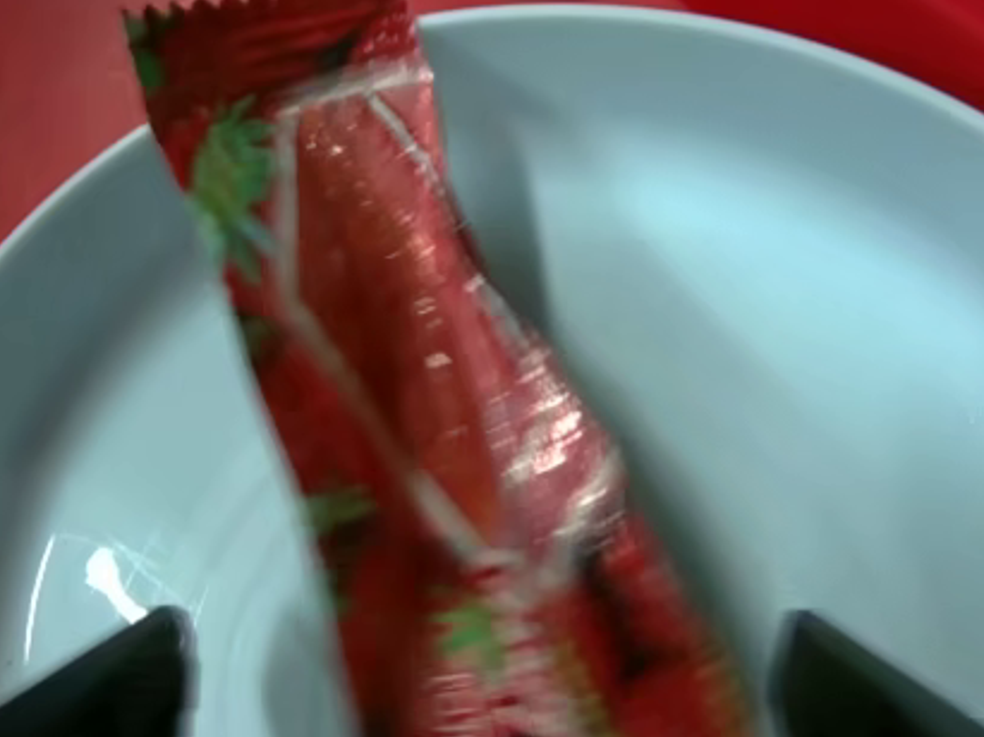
Input: How much higher or lower than the tool line is the plate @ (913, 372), as seen by the wrist camera?
A. down: 3.1 cm B. up: 3.1 cm
Output: B. up: 3.1 cm
Input: Should the end effector go left or right so it's aligned with the plate?
A. right B. left
Output: A. right
Input: How far to go forward till I'm level with the plate in centimetres?
Output: 1.3 cm.
